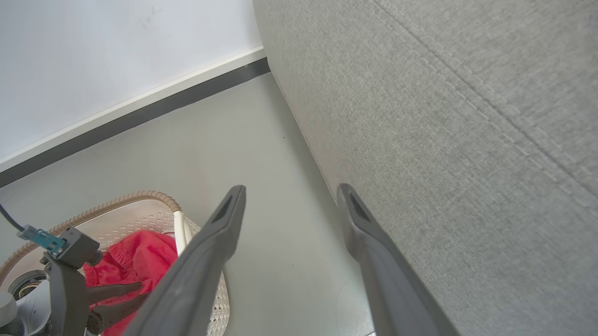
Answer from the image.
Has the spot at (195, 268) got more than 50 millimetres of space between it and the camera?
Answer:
yep
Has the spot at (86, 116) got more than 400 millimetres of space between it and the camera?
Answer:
yep
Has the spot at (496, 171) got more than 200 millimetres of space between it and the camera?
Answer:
nope
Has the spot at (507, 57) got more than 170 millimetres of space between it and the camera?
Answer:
nope
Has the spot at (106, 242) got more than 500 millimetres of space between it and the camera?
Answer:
nope
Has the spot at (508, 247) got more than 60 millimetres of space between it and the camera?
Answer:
yep
